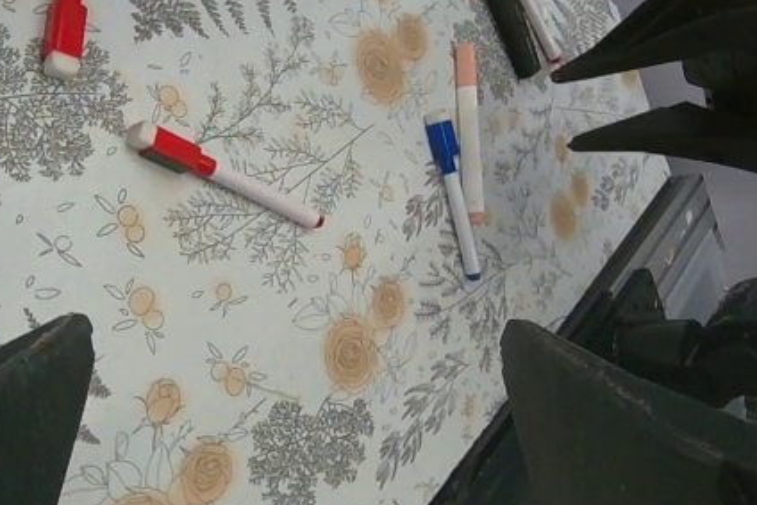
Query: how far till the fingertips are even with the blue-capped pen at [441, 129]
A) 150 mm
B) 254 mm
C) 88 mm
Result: B
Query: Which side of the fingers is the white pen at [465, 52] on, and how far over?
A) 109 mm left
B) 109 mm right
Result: B
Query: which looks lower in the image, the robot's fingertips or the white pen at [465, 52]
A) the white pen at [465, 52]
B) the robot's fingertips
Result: B
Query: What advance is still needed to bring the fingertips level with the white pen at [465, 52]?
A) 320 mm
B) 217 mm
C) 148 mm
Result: A
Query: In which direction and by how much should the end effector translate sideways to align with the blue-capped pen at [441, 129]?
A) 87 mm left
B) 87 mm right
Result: B
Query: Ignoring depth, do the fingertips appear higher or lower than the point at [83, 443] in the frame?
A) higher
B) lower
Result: A
